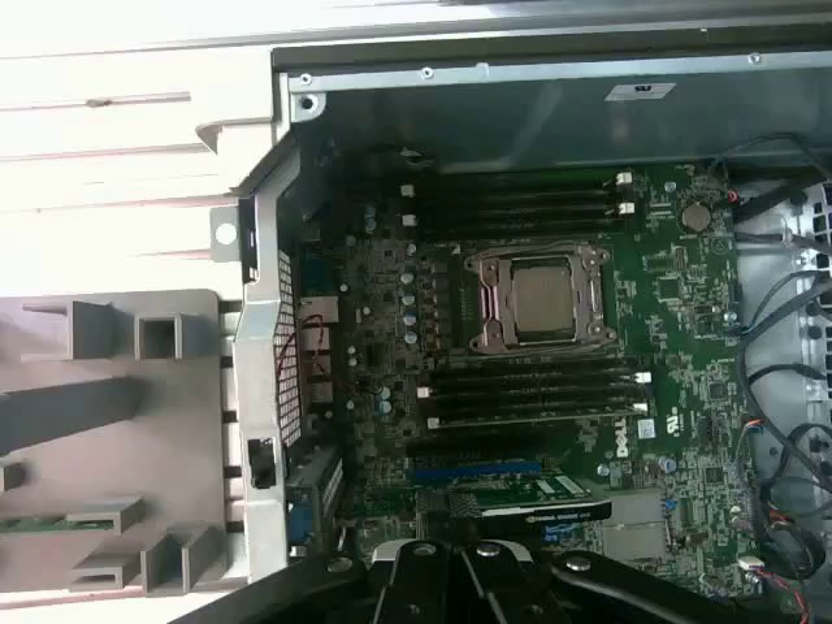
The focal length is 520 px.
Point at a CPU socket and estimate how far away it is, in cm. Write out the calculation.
Location: (541, 304)
Endpoints: (480, 303), (600, 296)
Size in the image = sqrt((600 - 480)^2 + (303 - 296)^2) = 120 px
Physical size: about 8.4 cm
Depth = focal length * physical size / size in the image = 520 * 8.4 / 120 = 36.4 cm
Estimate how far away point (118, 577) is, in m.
0.336
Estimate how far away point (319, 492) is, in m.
0.251
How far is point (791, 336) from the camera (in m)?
0.364
